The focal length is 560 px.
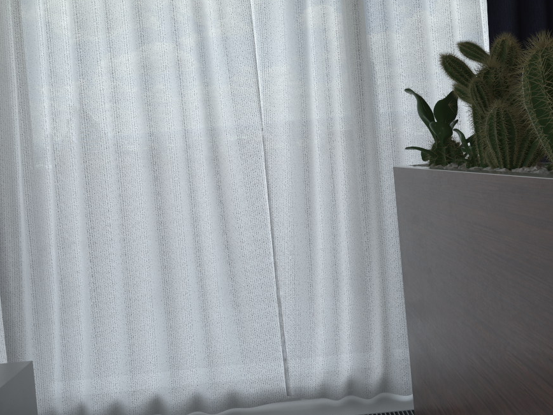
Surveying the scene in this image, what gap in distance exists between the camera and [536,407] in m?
0.78

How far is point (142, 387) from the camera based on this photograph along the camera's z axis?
2.34 meters

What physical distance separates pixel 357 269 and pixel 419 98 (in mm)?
1125

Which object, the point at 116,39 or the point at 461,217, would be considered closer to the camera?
the point at 461,217

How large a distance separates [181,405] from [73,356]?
0.48m

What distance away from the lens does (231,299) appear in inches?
89.8

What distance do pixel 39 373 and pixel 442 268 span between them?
1.81 metres

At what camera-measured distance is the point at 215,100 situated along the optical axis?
223cm

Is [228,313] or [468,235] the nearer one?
[468,235]

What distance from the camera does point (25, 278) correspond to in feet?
7.58

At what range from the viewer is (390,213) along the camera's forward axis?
7.49ft

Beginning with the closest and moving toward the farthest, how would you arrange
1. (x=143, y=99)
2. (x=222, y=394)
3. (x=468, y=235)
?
(x=468, y=235), (x=143, y=99), (x=222, y=394)

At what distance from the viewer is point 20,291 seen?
233cm

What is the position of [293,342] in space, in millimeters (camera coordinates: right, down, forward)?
(69, 544, 2336)

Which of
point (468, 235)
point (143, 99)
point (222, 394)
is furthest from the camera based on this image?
point (222, 394)

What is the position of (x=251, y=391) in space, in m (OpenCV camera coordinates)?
(-0.10, 0.74, 2.34)

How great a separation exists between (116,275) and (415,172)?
1452mm

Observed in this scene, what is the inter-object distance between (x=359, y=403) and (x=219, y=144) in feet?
3.89

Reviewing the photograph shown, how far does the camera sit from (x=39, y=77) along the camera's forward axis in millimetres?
2255

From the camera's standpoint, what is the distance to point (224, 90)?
2.25 m

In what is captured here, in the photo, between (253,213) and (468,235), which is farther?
(253,213)

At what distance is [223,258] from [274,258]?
0.66 feet

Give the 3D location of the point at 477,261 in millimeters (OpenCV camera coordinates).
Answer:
(337, 89, 948)
